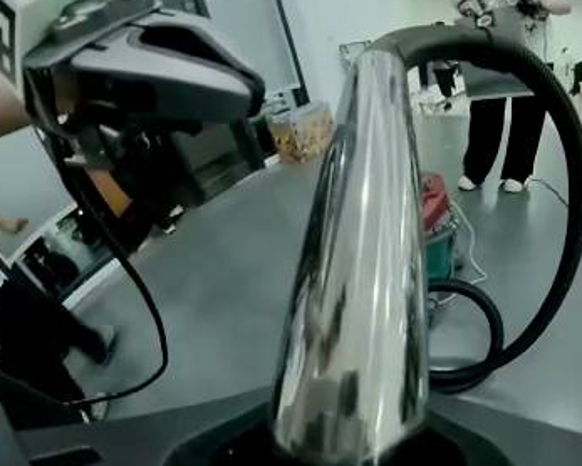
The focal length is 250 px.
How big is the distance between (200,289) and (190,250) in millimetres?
549

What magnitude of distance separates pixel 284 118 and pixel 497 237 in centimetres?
222.9

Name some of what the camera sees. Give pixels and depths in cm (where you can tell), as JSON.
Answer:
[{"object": "vacuum", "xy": [435, 230], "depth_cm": 66.9}, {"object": "tube", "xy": [359, 264]}, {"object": "hose", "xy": [572, 180]}]

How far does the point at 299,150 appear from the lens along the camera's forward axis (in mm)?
2650

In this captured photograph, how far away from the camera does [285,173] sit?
2.597 m

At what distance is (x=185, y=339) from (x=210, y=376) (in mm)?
309

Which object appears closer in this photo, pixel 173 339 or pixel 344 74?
pixel 173 339

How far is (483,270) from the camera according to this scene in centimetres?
86.8

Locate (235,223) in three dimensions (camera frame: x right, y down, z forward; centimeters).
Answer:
(-43.8, -7.5, 204.1)

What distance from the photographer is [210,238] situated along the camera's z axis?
1992 millimetres

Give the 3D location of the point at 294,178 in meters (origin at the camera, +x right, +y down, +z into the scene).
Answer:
(0.025, -0.516, 2.417)

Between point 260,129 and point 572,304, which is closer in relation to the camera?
point 572,304

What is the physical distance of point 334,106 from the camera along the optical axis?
9.944 feet

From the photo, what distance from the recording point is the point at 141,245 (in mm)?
2442

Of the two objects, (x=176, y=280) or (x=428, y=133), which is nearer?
(x=176, y=280)

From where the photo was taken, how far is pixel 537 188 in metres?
1.134

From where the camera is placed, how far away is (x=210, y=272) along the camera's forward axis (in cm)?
160.4

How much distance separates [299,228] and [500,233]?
1173mm
